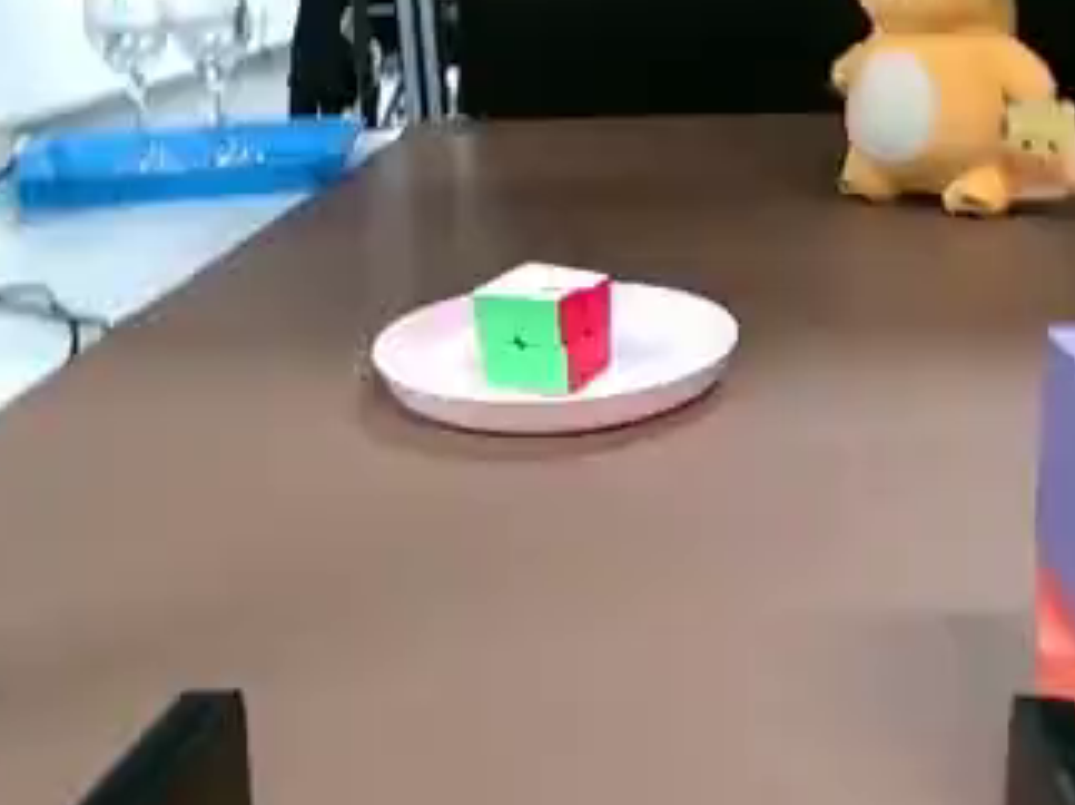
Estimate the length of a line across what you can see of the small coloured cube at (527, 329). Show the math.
Real span ≈ 6.4 cm
Endpoints: (475, 329), (609, 329)
Apparent span = 609 - 475 = 134 px
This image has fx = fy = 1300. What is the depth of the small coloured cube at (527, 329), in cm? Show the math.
Depth = focal length * real span / apparent span = 1300 * 6.4 / 134 = 62.1 cm
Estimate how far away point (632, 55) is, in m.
1.452
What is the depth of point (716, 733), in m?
0.377
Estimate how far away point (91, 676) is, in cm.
41.4
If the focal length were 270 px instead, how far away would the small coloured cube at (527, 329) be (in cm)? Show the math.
Depth = focal length * real span / apparent span = 270 * 6.4 / 134 = 12.9 cm
